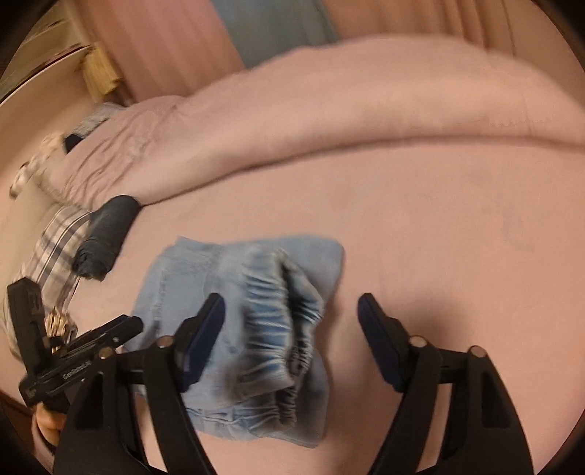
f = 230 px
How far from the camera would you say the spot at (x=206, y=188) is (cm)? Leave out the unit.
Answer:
37.9
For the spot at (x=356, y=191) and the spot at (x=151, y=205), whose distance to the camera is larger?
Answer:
spot at (x=151, y=205)
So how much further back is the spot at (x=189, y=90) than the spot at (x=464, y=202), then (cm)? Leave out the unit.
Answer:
72.4
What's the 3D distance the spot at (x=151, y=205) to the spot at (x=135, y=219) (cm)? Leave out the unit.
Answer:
6.3
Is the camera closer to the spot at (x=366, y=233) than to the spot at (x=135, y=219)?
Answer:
Yep
